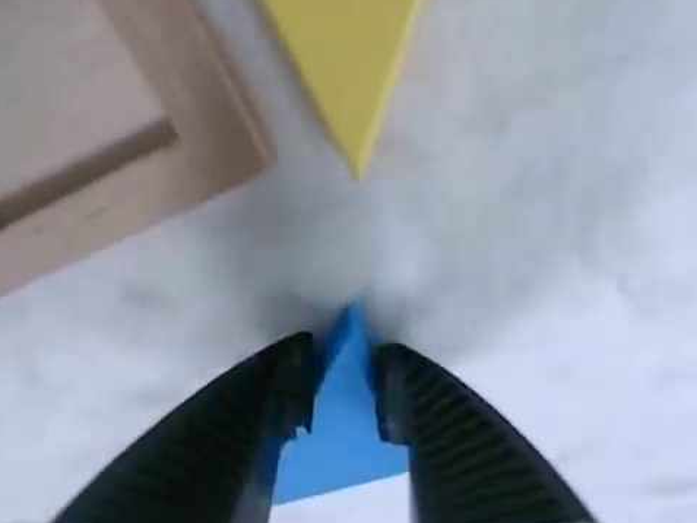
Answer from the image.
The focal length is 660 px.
Seen from the camera, the point at (531, 167) lies at a depth of 10.4 centimeters.
The point at (599, 205) and the point at (509, 253) are 1.6 centimeters apart.
The distance from the camera to the point at (408, 43) is 8.8 centimeters.
The range from the camera to the point at (347, 295) is 11.5 centimeters.
The z-distance from the camera to the point at (599, 205) is 10.6 centimeters.
The estimated distance from the point at (536, 231) to the point at (531, 167) is 1.1 centimeters.
The camera is separated from the point at (509, 253) by 11.0 centimeters.
